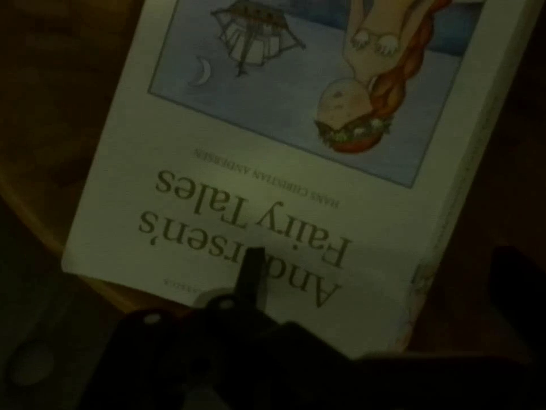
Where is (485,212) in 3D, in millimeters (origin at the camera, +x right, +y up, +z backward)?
(95, -3, -181)

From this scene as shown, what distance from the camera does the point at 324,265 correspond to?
151 millimetres

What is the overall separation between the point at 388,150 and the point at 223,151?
0.196 feet

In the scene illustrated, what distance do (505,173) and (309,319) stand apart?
0.107 metres

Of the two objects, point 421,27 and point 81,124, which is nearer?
point 421,27

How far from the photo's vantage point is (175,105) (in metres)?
0.157

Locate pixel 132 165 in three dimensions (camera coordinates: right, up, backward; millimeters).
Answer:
(-53, 15, -162)

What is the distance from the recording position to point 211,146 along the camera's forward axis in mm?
156

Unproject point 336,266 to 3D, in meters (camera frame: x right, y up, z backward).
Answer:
(0.023, -0.022, -0.150)

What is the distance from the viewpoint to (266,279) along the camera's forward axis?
0.501 ft

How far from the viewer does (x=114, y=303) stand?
0.560 feet

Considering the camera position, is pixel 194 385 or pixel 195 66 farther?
pixel 195 66

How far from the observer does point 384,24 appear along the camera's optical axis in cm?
14.0

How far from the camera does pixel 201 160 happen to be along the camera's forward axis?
15.7cm

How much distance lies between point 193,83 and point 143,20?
0.097ft

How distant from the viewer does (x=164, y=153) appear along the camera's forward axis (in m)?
0.159

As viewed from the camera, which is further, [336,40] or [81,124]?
[81,124]

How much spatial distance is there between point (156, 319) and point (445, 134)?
4.21 inches

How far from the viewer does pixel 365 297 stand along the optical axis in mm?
148

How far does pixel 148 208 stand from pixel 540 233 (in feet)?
0.542

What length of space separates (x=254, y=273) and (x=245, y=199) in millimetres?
31
